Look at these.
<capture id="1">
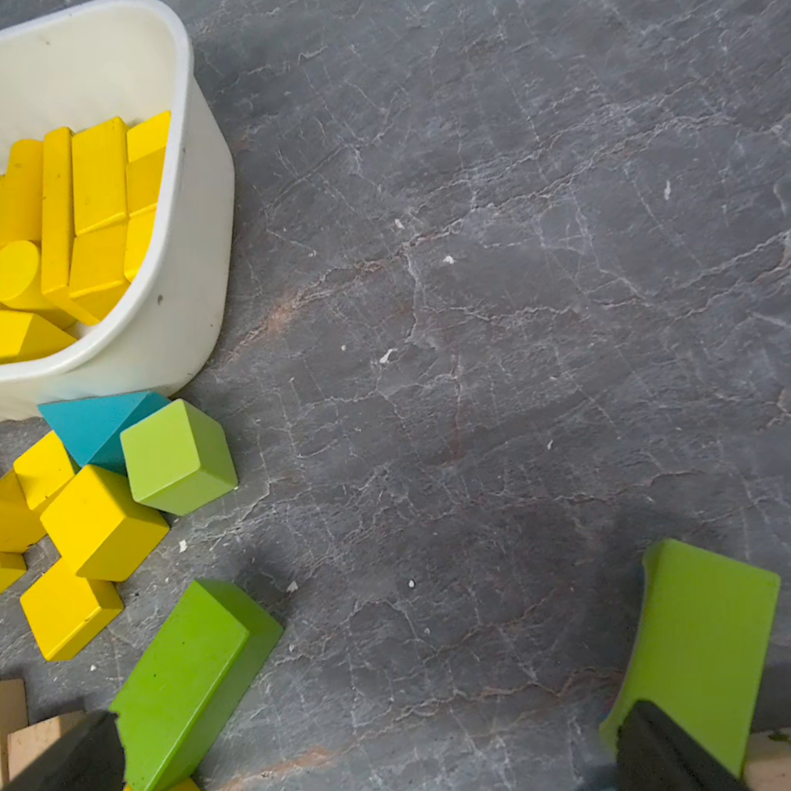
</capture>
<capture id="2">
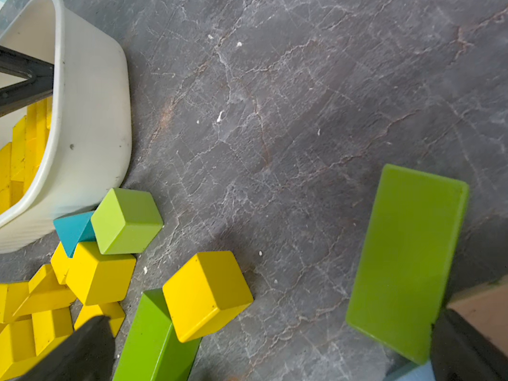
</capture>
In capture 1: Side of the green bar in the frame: left.
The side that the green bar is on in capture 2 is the left.
